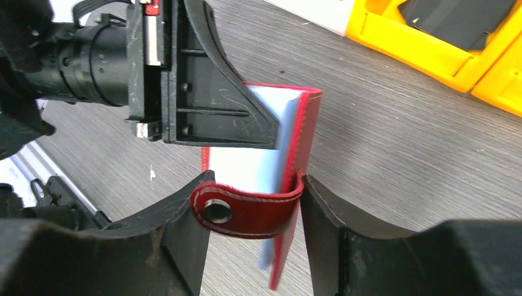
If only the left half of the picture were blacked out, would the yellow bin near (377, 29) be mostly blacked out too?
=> no
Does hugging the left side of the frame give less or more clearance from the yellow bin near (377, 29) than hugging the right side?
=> more
